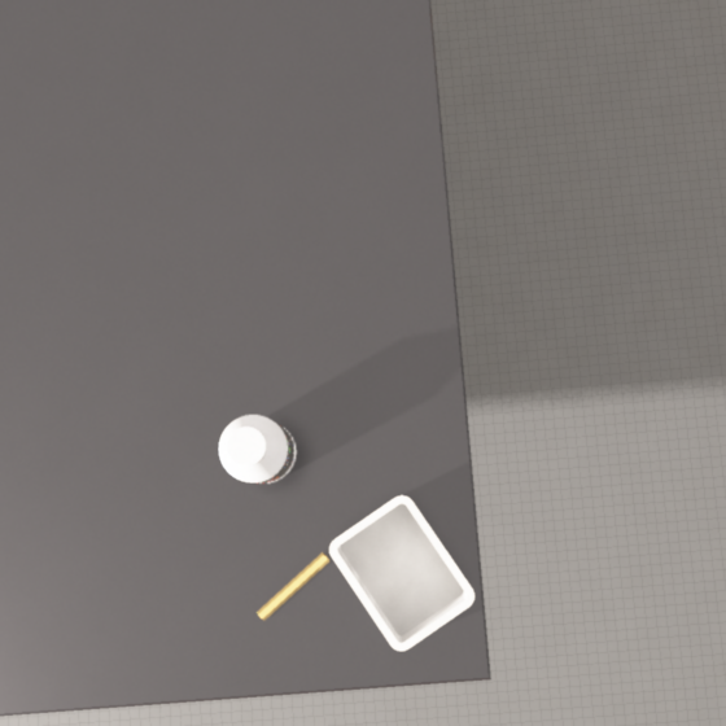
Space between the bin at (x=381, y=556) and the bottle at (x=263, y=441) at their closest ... 7 cm
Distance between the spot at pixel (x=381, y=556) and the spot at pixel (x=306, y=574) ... 7 cm
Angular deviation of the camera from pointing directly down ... 7°
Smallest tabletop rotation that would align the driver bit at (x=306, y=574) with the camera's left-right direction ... 42°
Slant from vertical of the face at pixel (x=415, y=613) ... 90°
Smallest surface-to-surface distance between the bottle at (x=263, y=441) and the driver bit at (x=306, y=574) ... 7 cm
